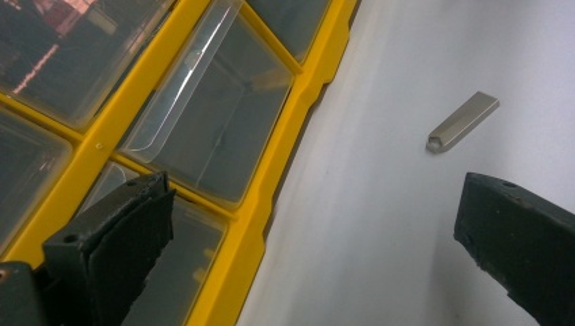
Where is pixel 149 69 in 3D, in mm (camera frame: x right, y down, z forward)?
(-68, -46, 144)

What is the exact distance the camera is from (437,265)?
131mm

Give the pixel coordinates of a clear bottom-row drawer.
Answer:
[205,129]

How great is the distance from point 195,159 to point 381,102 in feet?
0.414

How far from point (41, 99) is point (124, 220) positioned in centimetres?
9.3

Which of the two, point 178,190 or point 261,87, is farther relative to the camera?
point 261,87

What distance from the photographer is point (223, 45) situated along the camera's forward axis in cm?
18.0

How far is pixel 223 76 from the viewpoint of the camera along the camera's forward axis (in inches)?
7.13

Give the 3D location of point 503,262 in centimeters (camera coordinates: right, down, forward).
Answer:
(5.4, 2.5, 7.3)

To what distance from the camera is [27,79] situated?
117mm

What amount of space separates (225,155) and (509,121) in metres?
0.153

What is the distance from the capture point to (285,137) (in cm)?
21.0

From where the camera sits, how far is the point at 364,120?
20.1cm

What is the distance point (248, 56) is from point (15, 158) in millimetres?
134

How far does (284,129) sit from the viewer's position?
21.0 centimetres

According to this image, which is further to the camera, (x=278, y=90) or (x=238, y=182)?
(x=278, y=90)

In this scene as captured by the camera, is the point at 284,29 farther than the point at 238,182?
Yes

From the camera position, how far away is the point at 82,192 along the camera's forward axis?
4.94 inches
